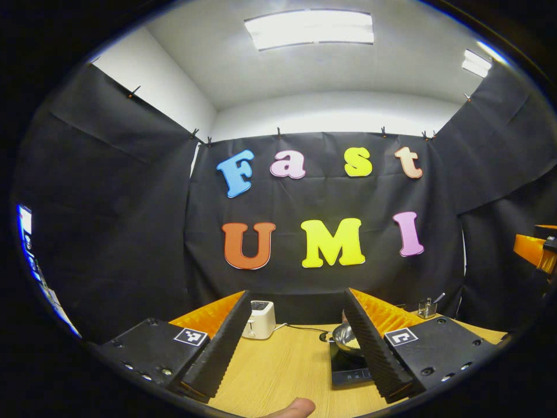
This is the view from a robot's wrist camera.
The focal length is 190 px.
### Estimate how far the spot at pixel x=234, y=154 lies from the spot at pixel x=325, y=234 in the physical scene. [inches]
34.7

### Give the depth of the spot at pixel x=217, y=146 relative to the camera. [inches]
51.2

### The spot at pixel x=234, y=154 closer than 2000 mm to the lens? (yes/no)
yes

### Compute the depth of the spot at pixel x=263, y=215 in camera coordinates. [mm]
1096

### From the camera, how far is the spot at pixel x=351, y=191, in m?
1.085

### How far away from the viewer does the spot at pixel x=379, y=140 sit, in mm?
1160

